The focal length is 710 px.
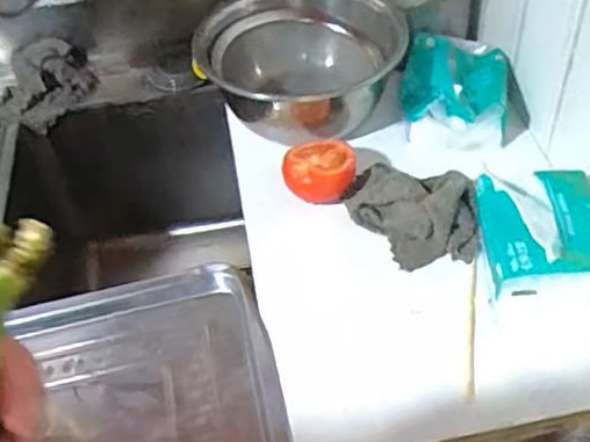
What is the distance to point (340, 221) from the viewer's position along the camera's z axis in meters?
0.643

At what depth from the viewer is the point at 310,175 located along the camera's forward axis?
2.082 feet

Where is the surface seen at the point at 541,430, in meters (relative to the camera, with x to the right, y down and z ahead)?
(0.180, 0.153, 0.497)

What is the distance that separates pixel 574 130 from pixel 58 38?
0.608 metres

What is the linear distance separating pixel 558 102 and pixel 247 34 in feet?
1.091

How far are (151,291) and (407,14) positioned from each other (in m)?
0.394

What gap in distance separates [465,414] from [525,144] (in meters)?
0.320

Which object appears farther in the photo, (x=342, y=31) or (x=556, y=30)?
(x=342, y=31)

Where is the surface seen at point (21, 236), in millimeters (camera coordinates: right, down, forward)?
(-69, 4, 185)

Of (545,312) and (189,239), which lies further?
(189,239)

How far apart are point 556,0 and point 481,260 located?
0.241 meters

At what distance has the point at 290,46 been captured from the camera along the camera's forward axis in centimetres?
76.5

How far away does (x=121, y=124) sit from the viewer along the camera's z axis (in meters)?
0.890

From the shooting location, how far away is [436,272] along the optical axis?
0.593 m

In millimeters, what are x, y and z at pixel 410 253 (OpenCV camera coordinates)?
(102, 29, 612)

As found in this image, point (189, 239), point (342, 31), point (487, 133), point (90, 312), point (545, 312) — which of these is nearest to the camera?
point (545, 312)

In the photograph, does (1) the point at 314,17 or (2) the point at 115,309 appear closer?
(2) the point at 115,309

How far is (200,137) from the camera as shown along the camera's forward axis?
91.6 centimetres

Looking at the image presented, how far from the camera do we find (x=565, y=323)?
1.786 ft

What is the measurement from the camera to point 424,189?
623 millimetres

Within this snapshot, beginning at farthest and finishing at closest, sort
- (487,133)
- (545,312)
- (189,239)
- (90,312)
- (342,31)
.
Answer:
(189,239) > (342,31) > (487,133) > (90,312) > (545,312)

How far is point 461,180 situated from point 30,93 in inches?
20.55

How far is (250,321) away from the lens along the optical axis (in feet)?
1.889
